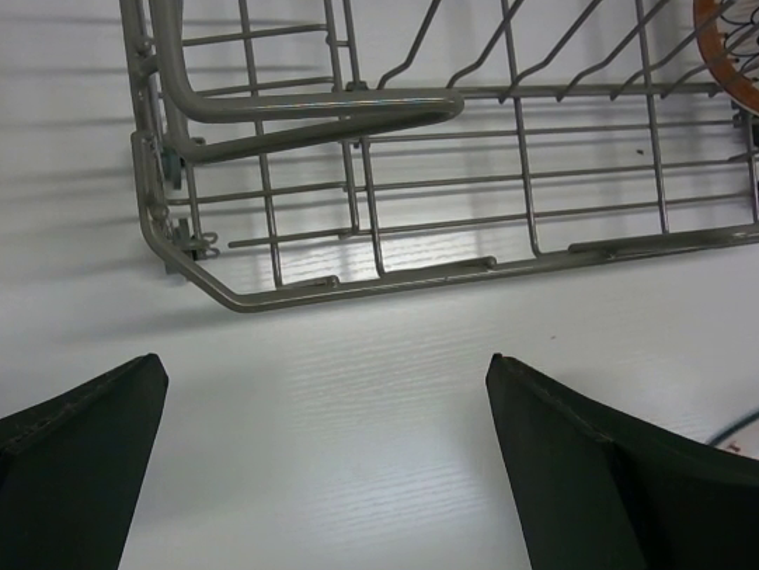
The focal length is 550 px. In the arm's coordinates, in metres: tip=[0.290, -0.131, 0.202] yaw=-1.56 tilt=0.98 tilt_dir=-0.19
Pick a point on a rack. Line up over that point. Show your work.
Rack: pixel (340, 236)
Where the gripper would land: (247, 355)
Offset right in the picture ≈ 0.056 m
Offset up in the picture ≈ 0.073 m
Picture right, in the arm's axes = (cos(yaw), sin(yaw)) = (cos(-1.56), sin(-1.56)) = (0.011, -1.000)
Picture up, in the arm's axes = (-sin(yaw), cos(yaw)) = (1.000, 0.011)
Move = offset right * picture right + offset up * picture up = 0.056 * (0.011, -1.000) + 0.073 * (1.000, 0.011) = (0.074, -0.055) m
New position = tip + move = (0.290, -0.131) + (0.074, -0.055) = (0.364, -0.186) m
Length of the move = sqrt(0.074^2 + (-0.055)^2) = 0.092 m
Lined up before moving (within 0.02 m)? 0.092 >= 0.02, so no
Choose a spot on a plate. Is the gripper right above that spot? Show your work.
Plate: pixel (752, 28)
Where the gripper would land: (247, 355)
Offset right in the picture ≈ 0.339 m
Offset up in the picture ≈ 0.220 m
Picture right, in the arm's axes = (cos(yaw), sin(yaw)) = (cos(-1.56), sin(-1.56)) = (0.011, -1.000)
Picture up, in the arm's axes = (-sin(yaw), cos(yaw)) = (1.000, 0.011)
Move = offset right * picture right + offset up * picture up = 0.339 * (0.011, -1.000) + 0.220 * (1.000, 0.011) = (0.224, -0.337) m
New position = tip + move = (0.290, -0.131) + (0.224, -0.337) = (0.514, -0.468) m
Length of the move = sqrt(0.224^2 + (-0.337)^2) = 0.405 m
Lined up (within 0.02 m)? 0.405 >= 0.02, so no
